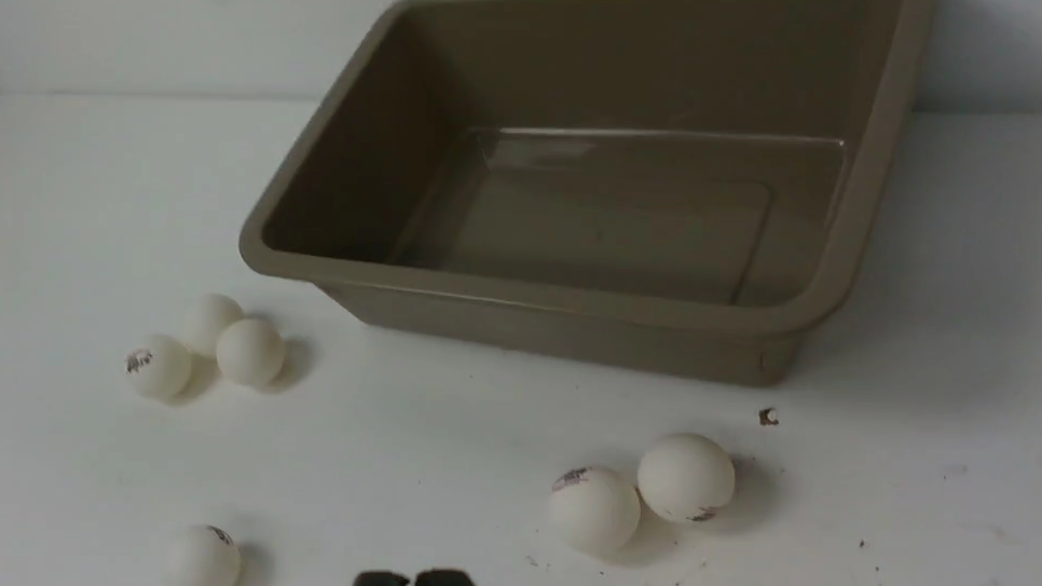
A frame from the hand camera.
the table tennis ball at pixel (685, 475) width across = 40 millimetres
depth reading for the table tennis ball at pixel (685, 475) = 416 millimetres
